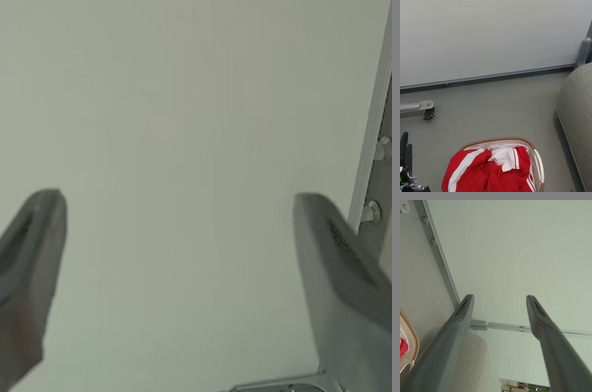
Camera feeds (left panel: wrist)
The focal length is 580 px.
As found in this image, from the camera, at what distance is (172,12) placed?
0.629 meters

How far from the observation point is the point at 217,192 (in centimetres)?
76.3

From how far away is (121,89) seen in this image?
66.3cm

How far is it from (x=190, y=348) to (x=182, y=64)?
1.480ft

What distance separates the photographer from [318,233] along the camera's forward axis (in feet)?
0.322

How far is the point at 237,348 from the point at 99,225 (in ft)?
1.056

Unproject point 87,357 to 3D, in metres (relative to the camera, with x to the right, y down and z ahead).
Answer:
(-0.161, 0.239, 0.862)

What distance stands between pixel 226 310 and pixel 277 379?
190mm

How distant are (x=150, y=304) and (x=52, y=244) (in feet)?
2.469

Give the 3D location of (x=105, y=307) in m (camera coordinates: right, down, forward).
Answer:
(-0.129, 0.159, 0.823)

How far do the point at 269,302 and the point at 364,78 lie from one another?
35.9cm

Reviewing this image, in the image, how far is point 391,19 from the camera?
69.2 cm

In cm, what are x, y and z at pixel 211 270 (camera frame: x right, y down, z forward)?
(2.1, 10.5, 82.9)

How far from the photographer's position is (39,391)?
86.7 cm

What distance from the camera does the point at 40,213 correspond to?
0.100 m

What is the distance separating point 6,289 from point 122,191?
65.0cm

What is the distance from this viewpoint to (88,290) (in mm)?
799

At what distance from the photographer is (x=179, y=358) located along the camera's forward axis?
2.965ft
